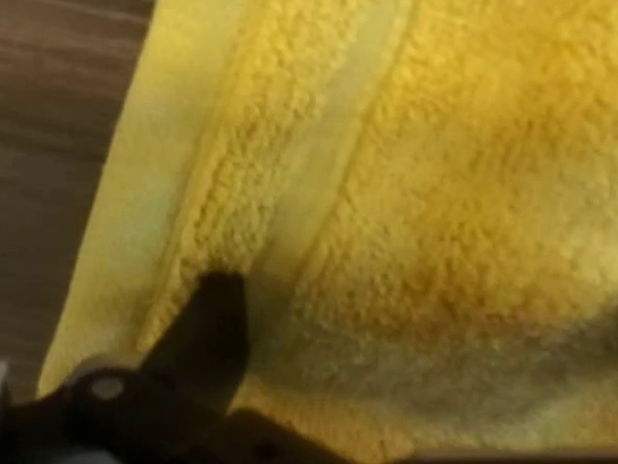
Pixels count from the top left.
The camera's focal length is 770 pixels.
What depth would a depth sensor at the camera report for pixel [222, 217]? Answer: 14.6cm, roughly.
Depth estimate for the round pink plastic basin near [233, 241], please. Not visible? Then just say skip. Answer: skip
